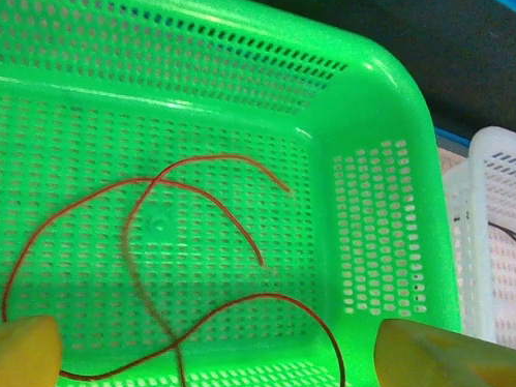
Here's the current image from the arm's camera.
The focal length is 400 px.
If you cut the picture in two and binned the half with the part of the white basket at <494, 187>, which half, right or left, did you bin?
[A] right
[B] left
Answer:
A
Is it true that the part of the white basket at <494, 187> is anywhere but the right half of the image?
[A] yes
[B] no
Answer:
B
